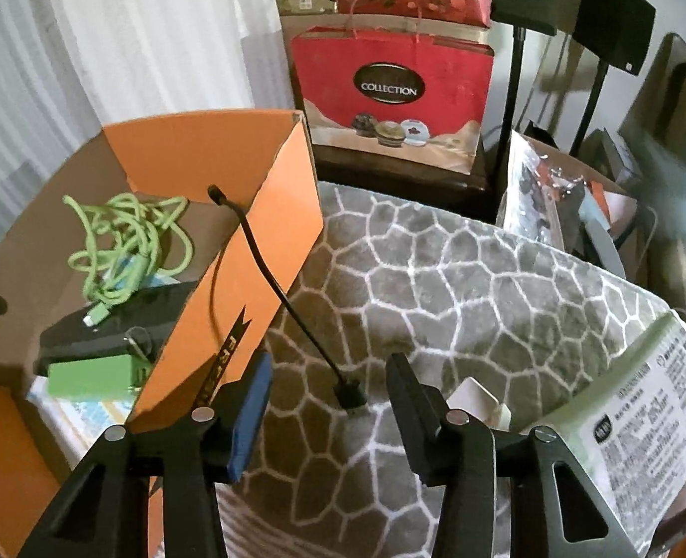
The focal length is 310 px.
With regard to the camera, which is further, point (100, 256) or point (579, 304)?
point (100, 256)

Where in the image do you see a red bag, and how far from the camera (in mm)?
(392, 91), 428 mm

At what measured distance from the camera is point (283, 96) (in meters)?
0.554

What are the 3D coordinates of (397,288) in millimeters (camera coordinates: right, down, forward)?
(35, 6, 193)

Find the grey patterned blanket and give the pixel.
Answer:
[459,295]

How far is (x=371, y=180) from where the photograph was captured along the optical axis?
0.568 metres

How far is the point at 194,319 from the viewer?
0.095m

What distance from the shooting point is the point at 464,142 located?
46.6 cm

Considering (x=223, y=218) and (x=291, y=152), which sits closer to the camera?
(x=291, y=152)

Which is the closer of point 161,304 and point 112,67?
point 161,304

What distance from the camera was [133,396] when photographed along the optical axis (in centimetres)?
13.6

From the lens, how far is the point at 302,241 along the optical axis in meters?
0.190

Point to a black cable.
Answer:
[281,295]

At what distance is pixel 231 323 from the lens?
0.411ft

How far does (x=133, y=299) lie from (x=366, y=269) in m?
0.174

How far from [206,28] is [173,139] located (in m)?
0.264

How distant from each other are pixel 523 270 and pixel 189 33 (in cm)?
47.4

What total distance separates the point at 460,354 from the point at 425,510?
0.303ft

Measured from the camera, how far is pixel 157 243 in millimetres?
195

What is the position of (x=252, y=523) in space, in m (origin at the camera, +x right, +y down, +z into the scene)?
(-0.047, 0.133, 0.121)
